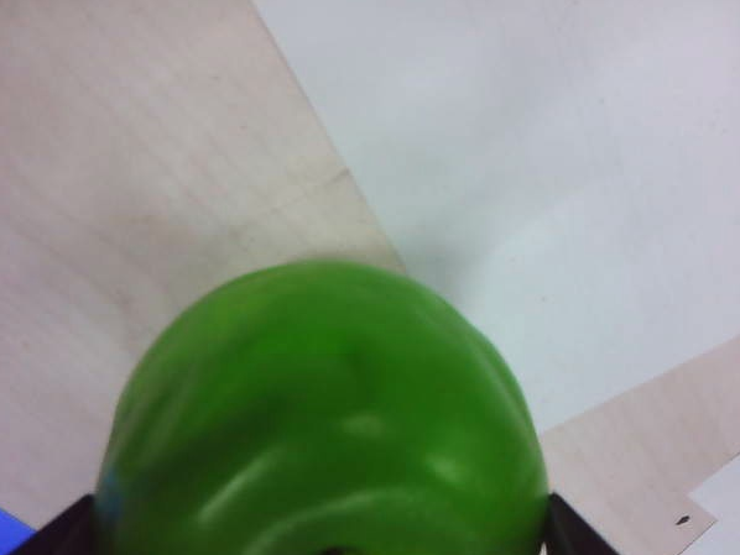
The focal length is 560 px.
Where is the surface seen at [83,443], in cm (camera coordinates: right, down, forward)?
(-7.3, 4.3, 14.5)

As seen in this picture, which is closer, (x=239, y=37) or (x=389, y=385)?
(x=389, y=385)

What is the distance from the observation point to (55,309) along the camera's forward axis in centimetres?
12.9

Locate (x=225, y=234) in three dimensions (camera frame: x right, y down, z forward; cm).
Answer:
(-3.2, -1.0, 12.7)

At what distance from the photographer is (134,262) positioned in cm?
12.7

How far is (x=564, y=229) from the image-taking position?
0.452 ft

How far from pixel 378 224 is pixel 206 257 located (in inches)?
1.57

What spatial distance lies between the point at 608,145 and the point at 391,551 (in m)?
0.10

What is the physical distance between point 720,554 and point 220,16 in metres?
0.24

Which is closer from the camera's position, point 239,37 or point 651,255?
point 239,37

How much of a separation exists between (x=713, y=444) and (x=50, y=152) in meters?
0.20

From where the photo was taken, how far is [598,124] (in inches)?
5.02

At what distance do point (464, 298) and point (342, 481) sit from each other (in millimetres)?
76

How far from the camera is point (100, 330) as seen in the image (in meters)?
0.13

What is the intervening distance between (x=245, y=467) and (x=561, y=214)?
0.317 ft

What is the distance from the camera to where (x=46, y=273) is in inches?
4.92

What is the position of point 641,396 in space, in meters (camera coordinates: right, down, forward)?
(0.079, 0.035, 0.165)

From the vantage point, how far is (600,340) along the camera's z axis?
0.504 ft

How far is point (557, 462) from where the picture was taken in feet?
0.56

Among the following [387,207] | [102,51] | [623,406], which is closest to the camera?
[102,51]

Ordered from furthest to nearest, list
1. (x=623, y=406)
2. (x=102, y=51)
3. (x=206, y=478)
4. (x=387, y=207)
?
(x=623, y=406), (x=387, y=207), (x=102, y=51), (x=206, y=478)

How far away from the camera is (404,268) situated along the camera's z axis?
5.35 inches

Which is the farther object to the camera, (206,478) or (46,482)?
(46,482)
